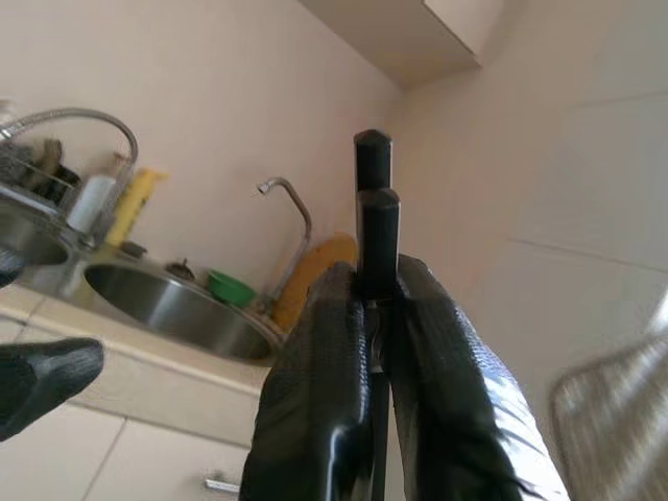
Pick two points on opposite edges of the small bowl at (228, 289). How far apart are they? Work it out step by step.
Real span ≈ 10.9 cm
Endpoints: (209, 280), (250, 300)
Apparent span = √((250 - 209)² + (300 - 280)²) = 46 px
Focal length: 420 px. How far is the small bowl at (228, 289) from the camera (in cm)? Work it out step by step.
Depth = focal length · real span / apparent span = 420 · 10.9 / 46 = 99.5 cm
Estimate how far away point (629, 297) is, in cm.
47.3
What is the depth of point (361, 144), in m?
0.089
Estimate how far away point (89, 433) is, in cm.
49.2
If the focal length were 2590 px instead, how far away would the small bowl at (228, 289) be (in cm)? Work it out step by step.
Depth = focal length · real span / apparent span = 2590 · 10.9 / 46 = 613.7 cm
